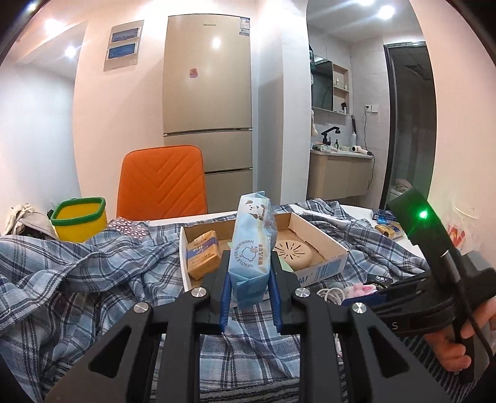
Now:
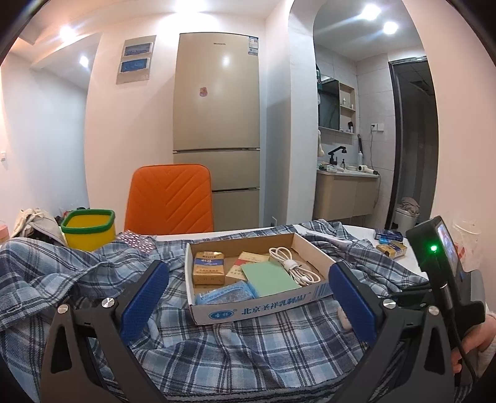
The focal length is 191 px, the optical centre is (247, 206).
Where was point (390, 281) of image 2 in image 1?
[391, 262]
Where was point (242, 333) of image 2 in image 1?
[243, 320]
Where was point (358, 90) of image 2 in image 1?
[351, 71]
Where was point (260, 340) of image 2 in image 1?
[262, 327]
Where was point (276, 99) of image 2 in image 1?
[268, 80]
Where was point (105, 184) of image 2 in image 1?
[96, 173]
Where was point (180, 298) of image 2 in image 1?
[176, 285]
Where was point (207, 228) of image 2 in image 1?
[201, 211]
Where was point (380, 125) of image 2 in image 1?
[374, 107]
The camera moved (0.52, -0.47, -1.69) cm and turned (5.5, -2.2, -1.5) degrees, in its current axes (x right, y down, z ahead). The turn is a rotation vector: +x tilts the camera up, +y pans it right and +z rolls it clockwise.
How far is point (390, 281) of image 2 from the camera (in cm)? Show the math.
Match in image 1: (391, 262)
Lens distortion: too large to triangulate
Depth ≈ 26.2 cm
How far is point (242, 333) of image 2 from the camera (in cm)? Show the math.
Match in image 1: (243, 320)
Lens distortion: too large to triangulate
Depth ≈ 21.0 cm
